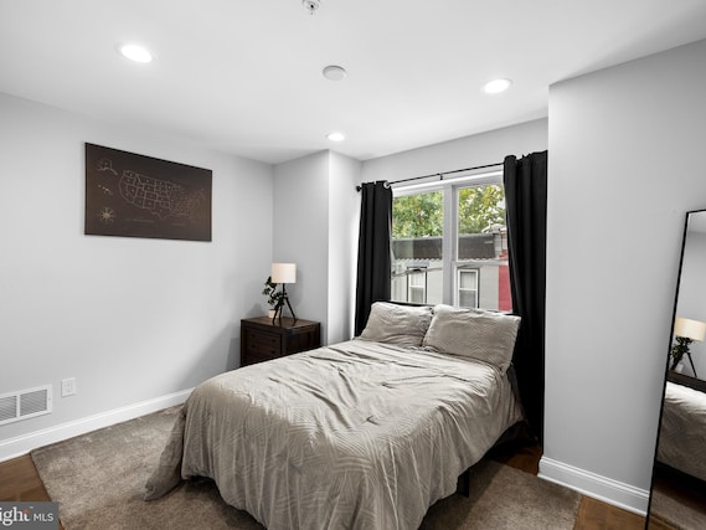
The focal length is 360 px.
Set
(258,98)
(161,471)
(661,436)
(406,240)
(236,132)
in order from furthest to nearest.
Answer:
(406,240)
(236,132)
(258,98)
(161,471)
(661,436)

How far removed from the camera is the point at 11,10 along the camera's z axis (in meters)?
1.71

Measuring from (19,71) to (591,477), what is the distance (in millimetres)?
4214

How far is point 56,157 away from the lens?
9.15 feet

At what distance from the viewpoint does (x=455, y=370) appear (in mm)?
2337

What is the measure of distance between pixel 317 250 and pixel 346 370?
5.52 feet

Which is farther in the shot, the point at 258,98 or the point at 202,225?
the point at 202,225

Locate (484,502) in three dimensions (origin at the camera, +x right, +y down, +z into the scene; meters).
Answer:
(0.75, 1.35, 1.99)

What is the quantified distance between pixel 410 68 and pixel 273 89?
0.92 m

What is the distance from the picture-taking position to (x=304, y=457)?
149cm

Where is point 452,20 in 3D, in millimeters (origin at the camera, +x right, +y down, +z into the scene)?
(477, -1167, 1677)

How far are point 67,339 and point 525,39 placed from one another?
370cm

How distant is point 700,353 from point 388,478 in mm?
1603

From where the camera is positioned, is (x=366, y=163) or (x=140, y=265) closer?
(x=140, y=265)

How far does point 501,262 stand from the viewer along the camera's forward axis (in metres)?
3.06

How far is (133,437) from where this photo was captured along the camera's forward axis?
112 inches

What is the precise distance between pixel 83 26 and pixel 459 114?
2.33m

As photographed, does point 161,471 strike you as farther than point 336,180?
No

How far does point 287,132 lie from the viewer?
3.18 meters

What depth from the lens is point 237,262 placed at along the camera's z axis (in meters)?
3.94

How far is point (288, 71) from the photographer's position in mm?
2171

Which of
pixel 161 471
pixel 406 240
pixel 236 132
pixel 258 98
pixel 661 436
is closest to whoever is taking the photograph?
pixel 661 436

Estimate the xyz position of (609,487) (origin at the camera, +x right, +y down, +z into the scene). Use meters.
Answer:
(1.48, 1.28, 1.98)
